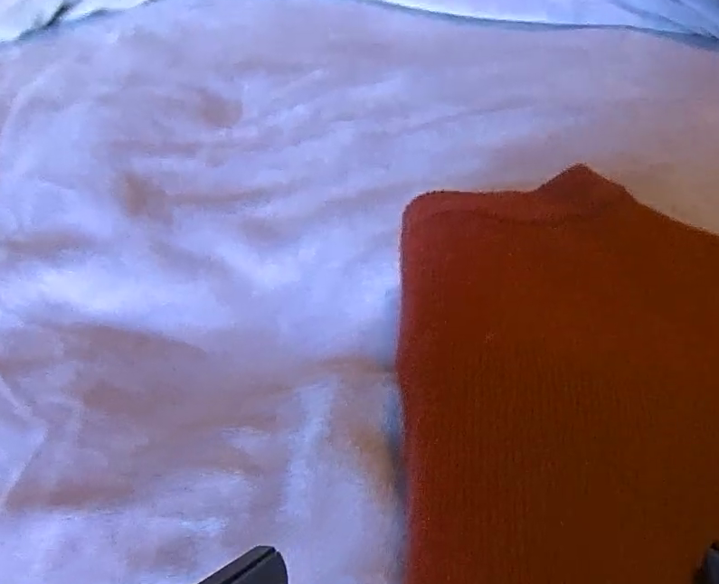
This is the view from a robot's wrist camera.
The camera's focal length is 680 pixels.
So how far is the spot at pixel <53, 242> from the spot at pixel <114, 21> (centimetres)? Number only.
32.8
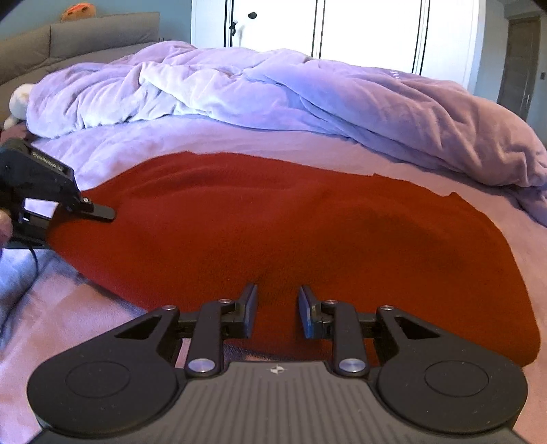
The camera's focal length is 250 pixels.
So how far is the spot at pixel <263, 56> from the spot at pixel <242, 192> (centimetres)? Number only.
77.5
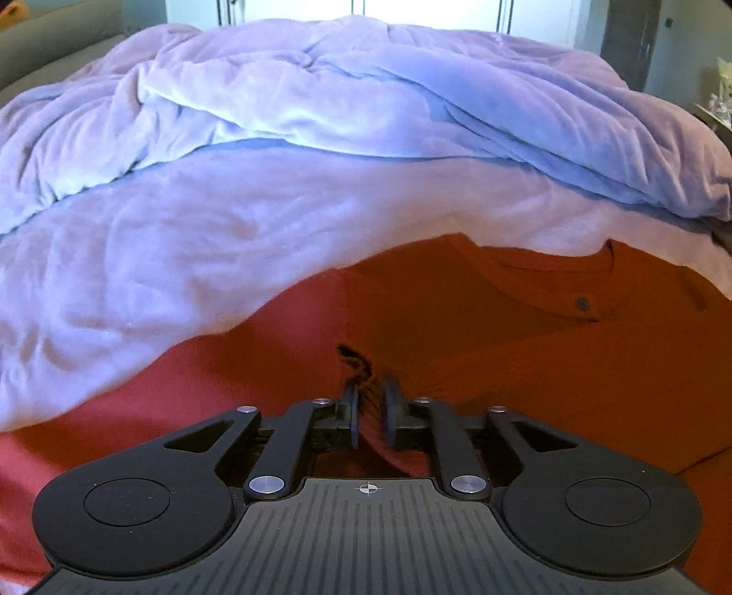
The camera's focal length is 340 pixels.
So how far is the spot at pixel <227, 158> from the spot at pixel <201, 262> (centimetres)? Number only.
23.5
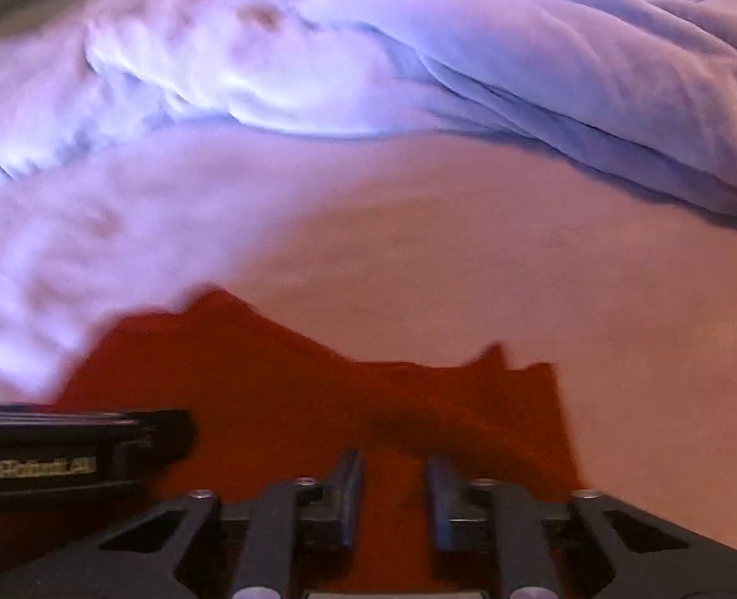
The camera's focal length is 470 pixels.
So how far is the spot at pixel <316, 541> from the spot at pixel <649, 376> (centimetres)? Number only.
18.3
